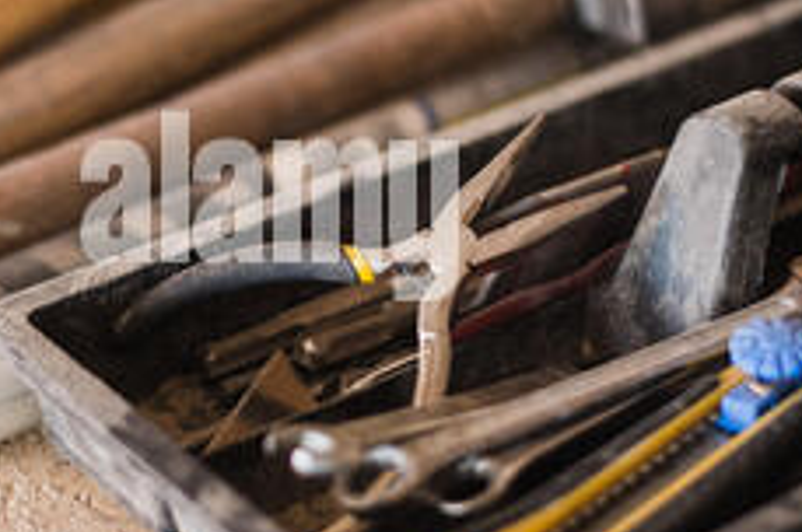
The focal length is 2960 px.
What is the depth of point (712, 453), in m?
0.698
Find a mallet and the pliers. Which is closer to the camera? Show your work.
Mallet: pixel (239, 117), depth ≈ 87.4 cm
Pliers: pixel (401, 264), depth ≈ 74.3 cm
Compare the depths: 74.3 < 87.4
Closer to the camera: pliers
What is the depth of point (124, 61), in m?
0.900
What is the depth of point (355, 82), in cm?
89.3
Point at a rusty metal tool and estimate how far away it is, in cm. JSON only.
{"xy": [478, 432], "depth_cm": 69.9}
